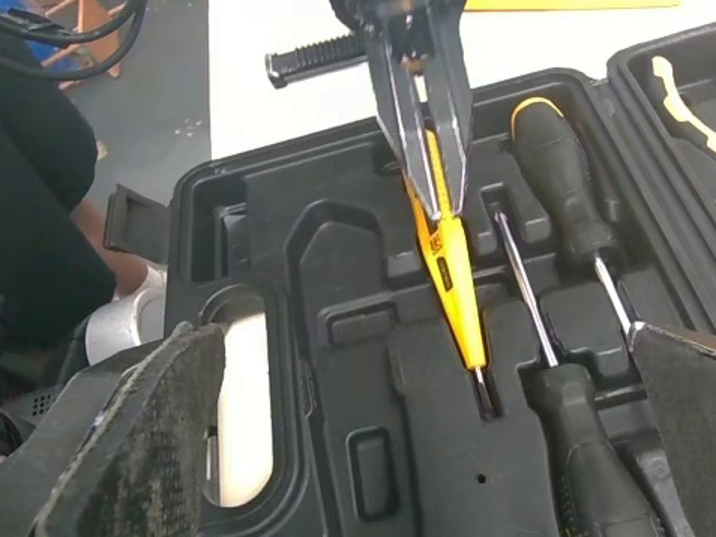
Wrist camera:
depth from camera for the spot at pixel (98, 341)
Report lengths in centimeters.
About 42.1 cm.

How far does the spot at pixel (29, 441) lie from the point of view of this shot (centimeters)?
About 6.3 cm.

how far between the spot at pixel (98, 341) and the spot at pixel (29, 441)
Report lengths in centimeters.
About 38.9 cm.

Distance between the spot at pixel (228, 71) and the spot at pixel (89, 335) please
Report lengths in centimeters.
About 21.6 cm.

Find the depth of the spot at pixel (89, 335). Report lengths in centimeters.
About 43.1 cm.

Estimate the distance between the camera and the spot at pixel (228, 71). Report lengths in centimeters.
About 35.1 cm.

Tell me the distance between the camera and the spot at pixel (677, 227). Report lengths in centimeters.
About 20.0 cm.

